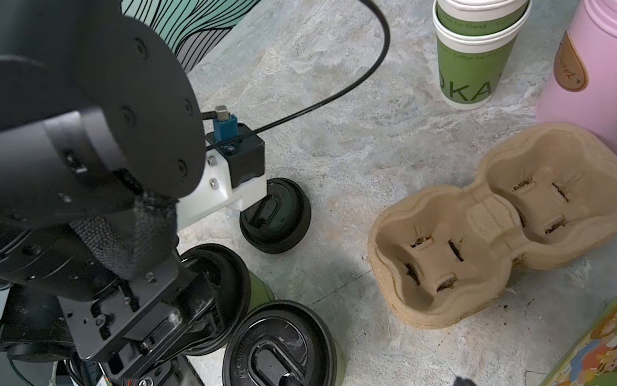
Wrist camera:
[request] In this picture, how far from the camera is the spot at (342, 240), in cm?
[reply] 38.3 centimetres
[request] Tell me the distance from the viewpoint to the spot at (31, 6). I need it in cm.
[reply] 8.4 centimetres
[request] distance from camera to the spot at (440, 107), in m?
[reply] 0.418 metres
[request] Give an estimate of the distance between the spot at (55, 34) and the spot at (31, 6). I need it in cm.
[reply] 0.8 centimetres
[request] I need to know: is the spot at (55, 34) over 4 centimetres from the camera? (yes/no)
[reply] yes
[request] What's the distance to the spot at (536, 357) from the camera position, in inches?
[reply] 11.0 inches
